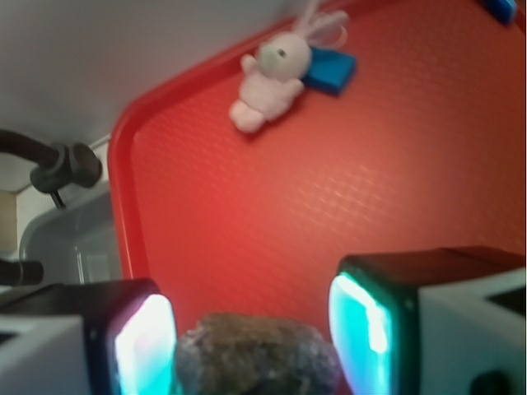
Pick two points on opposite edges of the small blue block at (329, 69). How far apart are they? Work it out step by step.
Actual size ≈ 3.3 cm
Edge pixels: (323, 91), (336, 51)
Size in the image = √((336 - 323)² + (91 - 51)²) = 42 px
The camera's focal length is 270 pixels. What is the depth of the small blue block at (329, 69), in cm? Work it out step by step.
Distance from the camera = focal length × actual size / size in the image = 270 × 3.3 / 42 = 21.2 cm
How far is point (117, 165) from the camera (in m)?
0.252
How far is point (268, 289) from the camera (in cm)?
19.7
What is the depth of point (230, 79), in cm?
24.5
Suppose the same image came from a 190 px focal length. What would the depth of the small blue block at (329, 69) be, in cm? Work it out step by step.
Distance from the camera = focal length × actual size / size in the image = 190 × 3.3 / 42 = 14.9 cm
